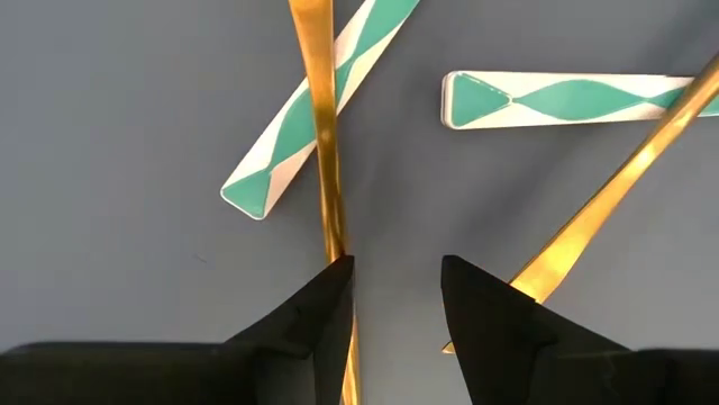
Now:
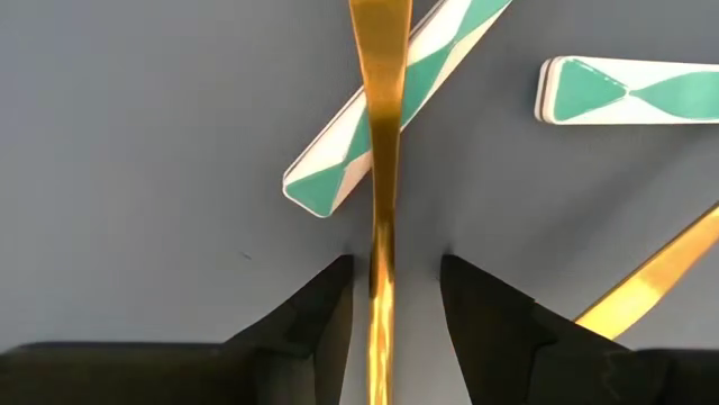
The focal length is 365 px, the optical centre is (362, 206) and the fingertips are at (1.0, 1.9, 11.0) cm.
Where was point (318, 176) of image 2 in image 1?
[248, 180]
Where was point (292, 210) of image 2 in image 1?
[235, 213]
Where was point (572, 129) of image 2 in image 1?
[473, 132]
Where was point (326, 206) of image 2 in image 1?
[260, 208]
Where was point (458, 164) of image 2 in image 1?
[383, 164]
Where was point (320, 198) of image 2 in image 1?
[254, 201]
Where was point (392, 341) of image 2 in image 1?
[356, 337]
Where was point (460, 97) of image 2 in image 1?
[375, 105]
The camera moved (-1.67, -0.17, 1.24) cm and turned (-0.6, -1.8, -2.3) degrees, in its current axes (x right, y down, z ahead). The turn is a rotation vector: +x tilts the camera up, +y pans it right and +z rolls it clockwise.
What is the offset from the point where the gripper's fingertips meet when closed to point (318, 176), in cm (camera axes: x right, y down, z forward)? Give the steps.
Same point in image 1: (248, 180)
Lens distortion: small
Without the rotation = (248, 180) rotated by (0.6, 1.8, 2.3) degrees = (262, 172)
Parallax in x = 262 - 318 = -56 px
Pixels from centre = 262 - 362 = -100 px
Depth = (focal length * move right - pixels from centre * move ahead) / parallax = (365 * (-1.67) - (-100) * 1.24) / (-56) = (-609.55 - (-124)) / (-56) = -485.55 / (-56) = 8.7 cm
Right of the camera = (x - centre x) * depth / focal length = (318 - 362) * 8.7 / 365 = -1.0 cm
Down from the camera = (y - centre y) * depth / focal length = (176 - 206) * 8.7 / 365 = -0.7 cm
From the fingertips = (right, down, depth) - fingertips = (-1.0, -0.7, 8.7) - (1.0, 1.9, 11.0) = (-2.0, -2.6, -2.3) cm
Between the fingers? no
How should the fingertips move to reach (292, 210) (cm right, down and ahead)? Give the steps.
Same point in image 1: (235, 213)
Lens distortion: small
Without the rotation = (235, 213) rotated by (0.6, 1.8, 2.3) degrees = (248, 204)
Parallax in x = 248 - 292 = -44 px
Pixels from centre = 248 - 362 = -114 px
Depth = (focal length * move right - pixels from centre * move ahead) / parallax = (365 * (-1.67) - (-114) * 1.24) / (-44) = (-609.55 - (-141.36)) / (-44) = -468.19 / (-44) = 10.6 cm
Right of the camera = (x - centre x) * depth / focal length = (292 - 362) * 10.6 / 365 = -2.0 cm
Down from the camera = (y - centre y) * depth / focal length = (210 - 206) * 10.6 / 365 = 0.1 cm
From the fingertips = (right, down, depth) - fingertips = (-2.0, 0.1, 10.6) - (1.0, 1.9, 11.0) = (-3.0, -1.8, -0.4) cm
Between the fingers? maybe
